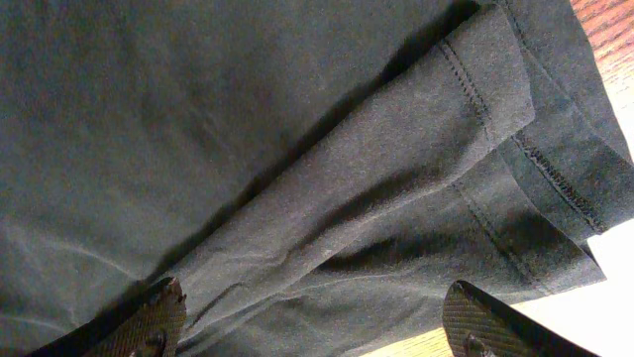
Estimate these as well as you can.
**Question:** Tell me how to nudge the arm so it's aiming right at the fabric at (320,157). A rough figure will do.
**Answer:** Right by 3mm, up by 14mm

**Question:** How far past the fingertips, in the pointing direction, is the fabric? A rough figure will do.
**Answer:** About 76mm

